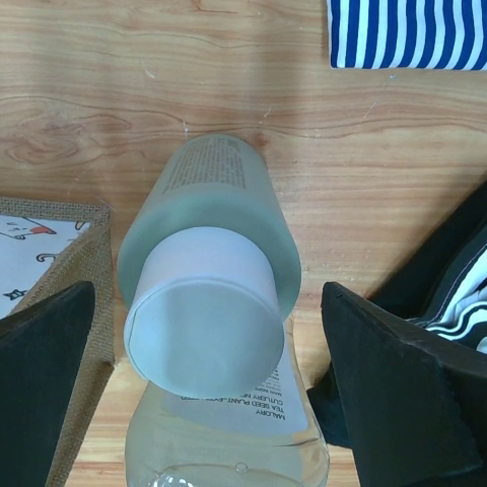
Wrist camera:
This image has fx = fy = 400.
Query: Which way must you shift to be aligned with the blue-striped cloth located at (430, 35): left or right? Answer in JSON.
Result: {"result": "right"}
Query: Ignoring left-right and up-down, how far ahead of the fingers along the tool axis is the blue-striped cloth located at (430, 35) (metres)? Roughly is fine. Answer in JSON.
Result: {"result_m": 0.13}
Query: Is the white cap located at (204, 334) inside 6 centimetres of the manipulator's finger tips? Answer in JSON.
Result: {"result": true}
